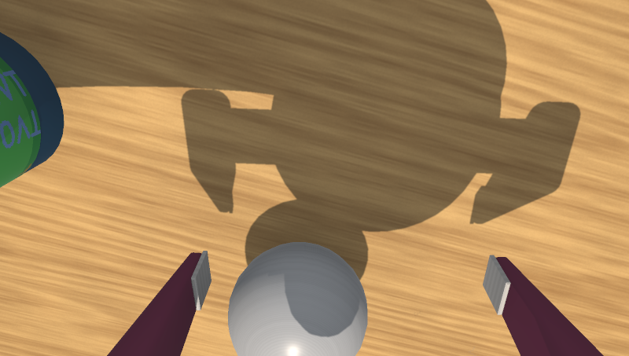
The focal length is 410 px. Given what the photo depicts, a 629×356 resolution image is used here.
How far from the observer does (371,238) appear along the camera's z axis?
7.62 inches

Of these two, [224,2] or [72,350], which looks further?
[72,350]

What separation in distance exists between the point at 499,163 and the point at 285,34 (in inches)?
4.11

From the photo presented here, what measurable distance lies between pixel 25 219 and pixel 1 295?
5.6cm

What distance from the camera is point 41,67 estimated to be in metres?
0.17

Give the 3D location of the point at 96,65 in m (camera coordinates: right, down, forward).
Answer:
(-0.089, -0.046, 0.167)

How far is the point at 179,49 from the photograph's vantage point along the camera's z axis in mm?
162

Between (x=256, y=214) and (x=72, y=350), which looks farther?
(x=72, y=350)

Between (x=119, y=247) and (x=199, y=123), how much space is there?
0.269 feet

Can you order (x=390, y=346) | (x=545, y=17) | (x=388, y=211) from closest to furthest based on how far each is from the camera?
(x=545, y=17) < (x=388, y=211) < (x=390, y=346)

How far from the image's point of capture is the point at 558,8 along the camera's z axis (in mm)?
147

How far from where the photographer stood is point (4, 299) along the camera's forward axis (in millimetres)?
226

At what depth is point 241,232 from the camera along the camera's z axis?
197mm

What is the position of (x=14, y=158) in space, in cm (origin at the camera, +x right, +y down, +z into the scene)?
(-11.3, -0.7, 15.5)

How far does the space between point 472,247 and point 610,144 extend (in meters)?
0.07

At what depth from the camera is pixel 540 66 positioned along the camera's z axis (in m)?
0.16

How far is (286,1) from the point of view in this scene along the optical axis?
15.2 cm
